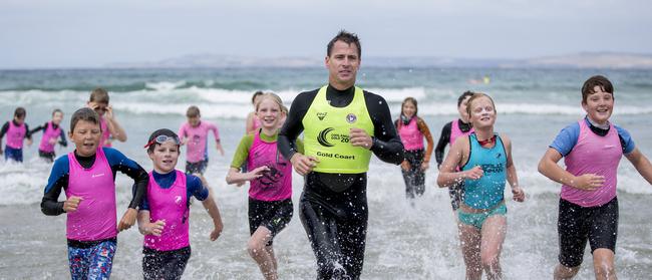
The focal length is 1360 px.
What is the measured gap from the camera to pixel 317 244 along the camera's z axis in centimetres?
939

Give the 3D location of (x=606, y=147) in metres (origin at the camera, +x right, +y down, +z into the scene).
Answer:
(2.15, 0.05, 10.45)

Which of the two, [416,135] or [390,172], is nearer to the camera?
[416,135]

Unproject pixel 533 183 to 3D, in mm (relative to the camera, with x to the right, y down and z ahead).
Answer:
(3845, 801, 25266)

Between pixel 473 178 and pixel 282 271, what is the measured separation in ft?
17.1

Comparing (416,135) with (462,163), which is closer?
(462,163)

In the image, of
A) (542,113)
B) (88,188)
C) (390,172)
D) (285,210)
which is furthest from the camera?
(542,113)

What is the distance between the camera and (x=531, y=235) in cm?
1806

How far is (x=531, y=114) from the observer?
55062 mm

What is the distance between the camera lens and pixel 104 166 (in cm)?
969

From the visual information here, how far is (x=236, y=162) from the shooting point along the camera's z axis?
12.1 m

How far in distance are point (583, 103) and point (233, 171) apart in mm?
3132

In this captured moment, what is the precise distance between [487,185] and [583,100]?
1009mm

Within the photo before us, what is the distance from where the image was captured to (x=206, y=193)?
10336mm

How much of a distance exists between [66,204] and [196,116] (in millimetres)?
14470

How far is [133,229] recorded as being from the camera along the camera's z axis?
18.9 meters

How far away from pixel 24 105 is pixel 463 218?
180 feet

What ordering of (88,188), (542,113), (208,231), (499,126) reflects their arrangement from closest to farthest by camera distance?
(88,188) → (208,231) → (499,126) → (542,113)

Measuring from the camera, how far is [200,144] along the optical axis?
23.3 metres

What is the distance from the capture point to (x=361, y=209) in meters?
9.70

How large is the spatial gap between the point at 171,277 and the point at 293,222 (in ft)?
32.8

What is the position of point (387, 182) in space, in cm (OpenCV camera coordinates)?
(117, 80, 2586)

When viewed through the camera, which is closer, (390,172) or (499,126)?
(390,172)
